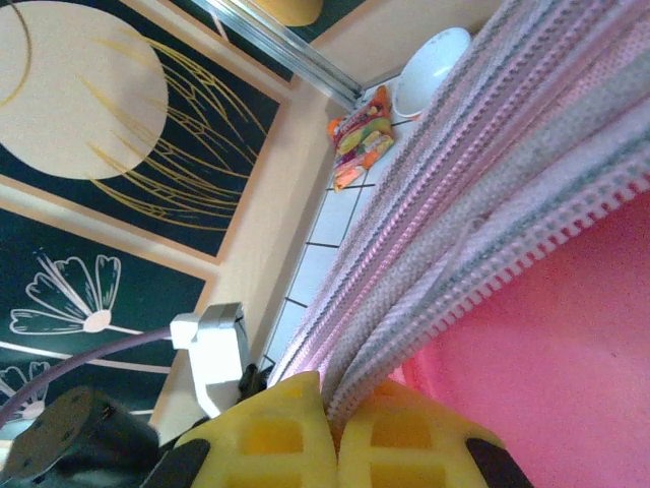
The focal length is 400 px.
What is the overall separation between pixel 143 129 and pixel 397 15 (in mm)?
424

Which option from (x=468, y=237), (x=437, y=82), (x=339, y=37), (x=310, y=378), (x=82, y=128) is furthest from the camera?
(x=339, y=37)

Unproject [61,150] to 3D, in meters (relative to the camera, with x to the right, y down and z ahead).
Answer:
(-0.384, -0.142, 0.579)

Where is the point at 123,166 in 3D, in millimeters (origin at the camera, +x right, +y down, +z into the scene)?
(-314, -128, 622)

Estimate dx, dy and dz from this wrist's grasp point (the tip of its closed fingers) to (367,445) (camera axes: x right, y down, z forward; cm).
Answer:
(0.4, -0.4, -3.2)

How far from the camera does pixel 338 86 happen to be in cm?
77.8

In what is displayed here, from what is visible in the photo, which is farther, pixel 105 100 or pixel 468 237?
pixel 105 100

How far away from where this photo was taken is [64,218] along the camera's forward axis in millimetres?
585

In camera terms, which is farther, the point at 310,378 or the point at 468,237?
the point at 310,378

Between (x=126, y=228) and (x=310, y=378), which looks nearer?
(x=310, y=378)

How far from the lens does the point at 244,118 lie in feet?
2.34

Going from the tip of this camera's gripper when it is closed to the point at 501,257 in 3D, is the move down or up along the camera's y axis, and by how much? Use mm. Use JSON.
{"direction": "up", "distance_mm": 33}

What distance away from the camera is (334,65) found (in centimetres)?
75.1

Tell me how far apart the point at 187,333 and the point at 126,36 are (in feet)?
1.84

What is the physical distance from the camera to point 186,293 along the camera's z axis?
0.68m

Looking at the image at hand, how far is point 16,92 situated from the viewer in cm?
54.7

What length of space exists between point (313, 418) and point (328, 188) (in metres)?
0.64

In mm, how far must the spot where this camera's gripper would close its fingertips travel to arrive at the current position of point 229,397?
194

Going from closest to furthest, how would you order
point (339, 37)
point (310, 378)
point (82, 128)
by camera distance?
point (310, 378)
point (82, 128)
point (339, 37)

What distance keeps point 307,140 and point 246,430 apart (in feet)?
2.45

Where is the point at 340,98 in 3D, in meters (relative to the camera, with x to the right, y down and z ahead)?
(0.032, -0.298, 0.794)

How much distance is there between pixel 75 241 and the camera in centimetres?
59.4

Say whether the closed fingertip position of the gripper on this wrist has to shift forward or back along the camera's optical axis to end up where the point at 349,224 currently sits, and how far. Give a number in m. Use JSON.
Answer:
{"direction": "forward", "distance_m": 0.510}

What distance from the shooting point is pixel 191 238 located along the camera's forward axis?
2.237 ft

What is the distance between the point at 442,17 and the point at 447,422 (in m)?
0.61

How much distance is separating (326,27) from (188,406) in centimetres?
68.5

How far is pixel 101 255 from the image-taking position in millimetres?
613
